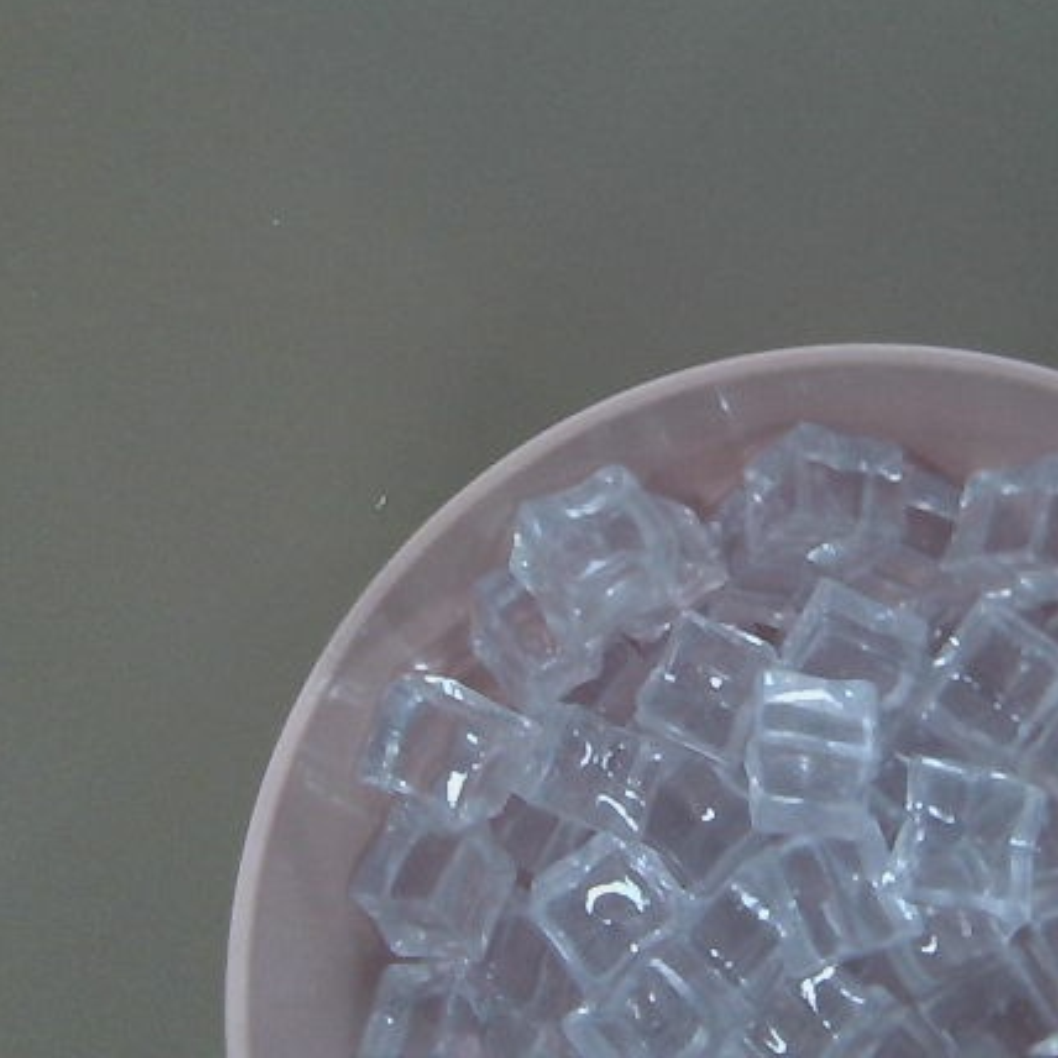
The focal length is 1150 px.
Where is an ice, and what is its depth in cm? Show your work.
Location: (453, 750)
Endpoints: (376, 718), (525, 777)
Span in the image = √((525 - 376)² + (777 - 718)²) = 160 px
True span ≈ 3.0 cm
Distance = focal length × true span / span in the image = 1150 × 3.0 / 160 = 21.6 cm
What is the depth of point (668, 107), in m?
0.30
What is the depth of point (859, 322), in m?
0.28
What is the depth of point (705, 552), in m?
0.22
